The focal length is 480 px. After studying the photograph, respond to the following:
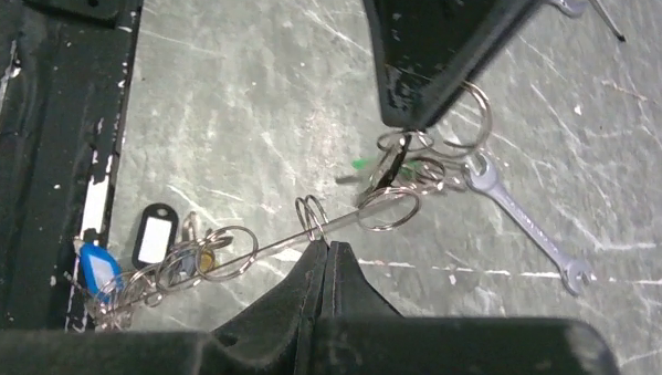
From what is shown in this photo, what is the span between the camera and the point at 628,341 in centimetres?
45.5

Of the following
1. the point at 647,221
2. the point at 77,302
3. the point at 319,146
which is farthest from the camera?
the point at 647,221

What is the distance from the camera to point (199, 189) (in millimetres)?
319

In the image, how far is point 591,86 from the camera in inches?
20.68

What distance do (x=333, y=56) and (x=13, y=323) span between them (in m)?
0.278

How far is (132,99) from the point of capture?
315 mm

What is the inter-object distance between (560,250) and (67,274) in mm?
402

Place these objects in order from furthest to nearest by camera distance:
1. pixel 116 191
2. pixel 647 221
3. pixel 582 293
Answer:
pixel 647 221, pixel 582 293, pixel 116 191

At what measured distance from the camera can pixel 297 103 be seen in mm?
365

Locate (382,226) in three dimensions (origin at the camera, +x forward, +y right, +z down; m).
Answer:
(0.370, 0.040, 0.030)

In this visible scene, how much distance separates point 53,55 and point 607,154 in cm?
51.7

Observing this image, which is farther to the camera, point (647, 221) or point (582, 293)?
point (647, 221)

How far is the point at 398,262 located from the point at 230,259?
129mm

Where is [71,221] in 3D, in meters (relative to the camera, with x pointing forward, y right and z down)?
(0.283, -0.151, 0.020)

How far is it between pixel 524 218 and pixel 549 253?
4.2 centimetres

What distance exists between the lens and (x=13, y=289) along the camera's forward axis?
26.3 cm

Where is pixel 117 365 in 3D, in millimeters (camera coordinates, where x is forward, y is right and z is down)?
(32, -14, 12)

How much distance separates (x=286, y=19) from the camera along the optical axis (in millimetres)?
379

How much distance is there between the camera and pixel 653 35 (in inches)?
23.95

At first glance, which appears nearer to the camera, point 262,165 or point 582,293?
point 262,165

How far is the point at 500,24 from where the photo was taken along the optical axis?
0.354 ft

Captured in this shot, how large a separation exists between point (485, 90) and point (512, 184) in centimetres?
9.3

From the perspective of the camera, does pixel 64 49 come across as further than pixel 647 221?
No
